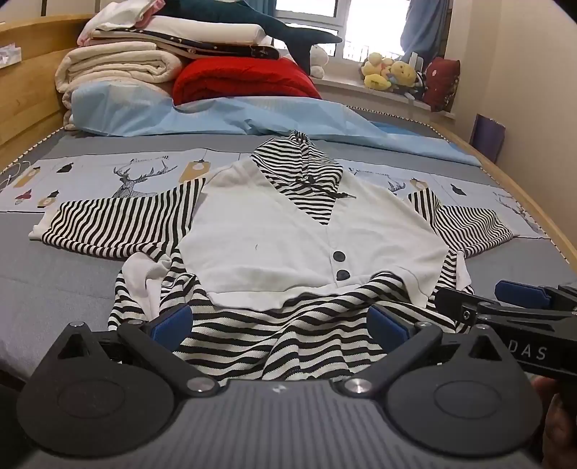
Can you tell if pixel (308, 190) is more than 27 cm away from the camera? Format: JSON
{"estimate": true}
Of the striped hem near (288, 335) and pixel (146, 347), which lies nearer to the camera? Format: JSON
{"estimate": "pixel (146, 347)"}
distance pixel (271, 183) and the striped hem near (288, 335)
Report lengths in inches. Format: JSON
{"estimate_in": 15.3}
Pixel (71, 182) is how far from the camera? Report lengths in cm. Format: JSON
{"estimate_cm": 55.7}
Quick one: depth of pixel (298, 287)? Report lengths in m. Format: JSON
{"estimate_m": 0.346}
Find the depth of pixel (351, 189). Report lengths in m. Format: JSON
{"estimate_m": 0.608}
